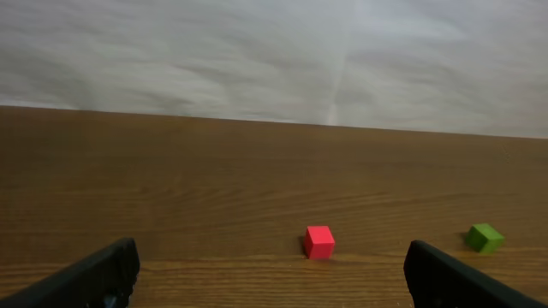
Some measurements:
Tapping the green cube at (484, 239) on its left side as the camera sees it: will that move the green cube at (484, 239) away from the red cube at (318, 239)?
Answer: yes
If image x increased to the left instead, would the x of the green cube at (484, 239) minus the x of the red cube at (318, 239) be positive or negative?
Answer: negative
